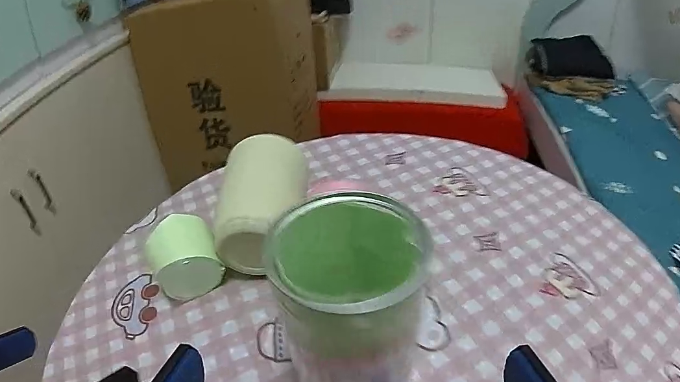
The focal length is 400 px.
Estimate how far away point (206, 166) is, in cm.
116.8
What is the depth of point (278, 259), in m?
0.160
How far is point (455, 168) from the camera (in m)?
0.430
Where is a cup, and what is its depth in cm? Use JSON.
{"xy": [345, 259], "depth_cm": 19.3}
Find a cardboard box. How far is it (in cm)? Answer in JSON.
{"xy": [327, 27], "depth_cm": 125.0}
